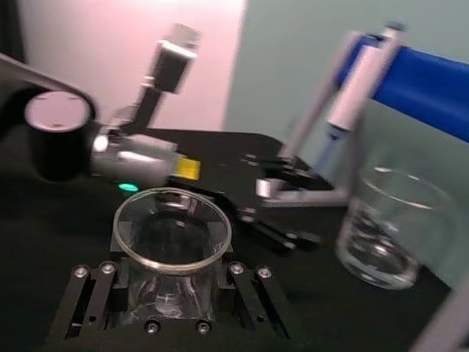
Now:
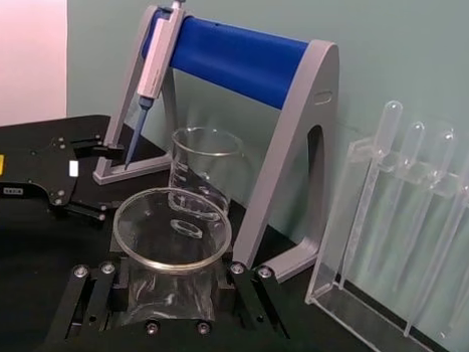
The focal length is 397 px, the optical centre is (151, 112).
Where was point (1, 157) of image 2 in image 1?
[197, 163]
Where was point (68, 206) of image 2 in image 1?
[256, 225]
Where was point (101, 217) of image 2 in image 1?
[288, 245]
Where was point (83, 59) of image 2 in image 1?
[251, 77]
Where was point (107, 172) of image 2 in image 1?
[273, 195]
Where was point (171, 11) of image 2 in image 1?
[383, 39]
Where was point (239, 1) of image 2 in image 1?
out of view
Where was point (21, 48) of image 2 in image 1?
hidden
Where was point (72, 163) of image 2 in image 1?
[260, 182]
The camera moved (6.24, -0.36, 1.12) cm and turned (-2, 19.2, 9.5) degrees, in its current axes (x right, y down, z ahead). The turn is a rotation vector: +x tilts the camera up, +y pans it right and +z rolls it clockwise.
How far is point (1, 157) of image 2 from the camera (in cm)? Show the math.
In image 1: (197, 163)
Lens distortion: small
Corrected for the turn = (197, 163) rotated by (2, -19.2, -9.5) degrees = (70, 152)
Shift in x = 70 - 1 = 69 px
Pixels from centre = 70 - 151 = -81 px
Depth = (focal length * move right - pixels from centre * move ahead) / shift = (397 * 6.24 - (-81) * 1.12) / 69 = (2477.28 - (-90.72)) / 69 = 2568 / 69 = 37.2 cm
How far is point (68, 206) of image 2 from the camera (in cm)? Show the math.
In image 1: (256, 225)
Lens distortion: small
Corrected for the turn = (256, 225) rotated by (2, -19.2, -9.5) degrees = (136, 199)
Shift in x = 136 - 68 = 68 px
Pixels from centre = 136 - 151 = -15 px
Depth = (focal length * move right - pixels from centre * move ahead) / shift = (397 * 6.24 - (-15) * 1.12) / 68 = (2477.28 - (-16.8)) / 68 = 2494.08 / 68 = 36.7 cm
